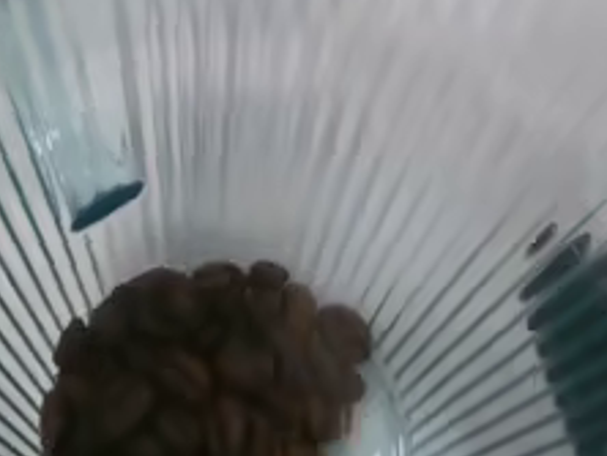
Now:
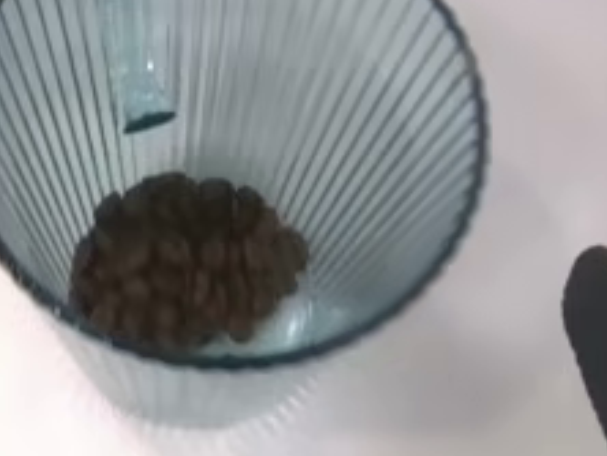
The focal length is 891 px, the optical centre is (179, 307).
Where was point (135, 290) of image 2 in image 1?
[142, 454]
